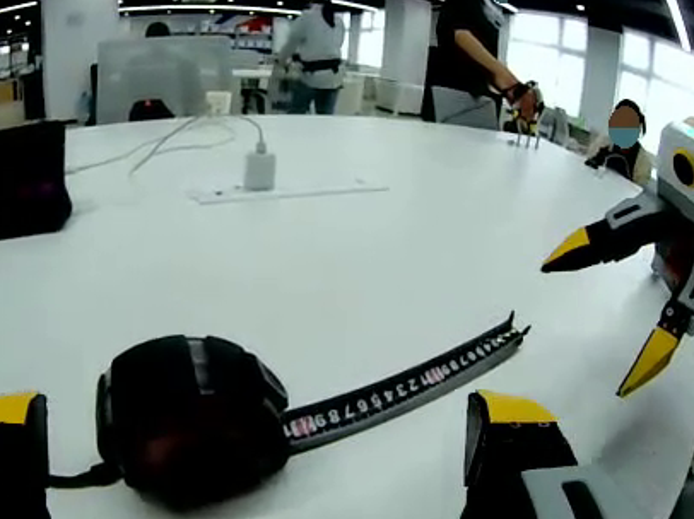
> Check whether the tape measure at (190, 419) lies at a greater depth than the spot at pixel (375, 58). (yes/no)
no
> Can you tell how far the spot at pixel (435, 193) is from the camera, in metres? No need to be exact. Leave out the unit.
0.62
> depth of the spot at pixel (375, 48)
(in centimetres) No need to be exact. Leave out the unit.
542
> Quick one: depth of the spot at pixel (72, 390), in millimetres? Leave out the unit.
184
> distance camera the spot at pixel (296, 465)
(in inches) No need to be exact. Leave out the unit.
7
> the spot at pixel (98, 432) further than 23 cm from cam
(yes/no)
no
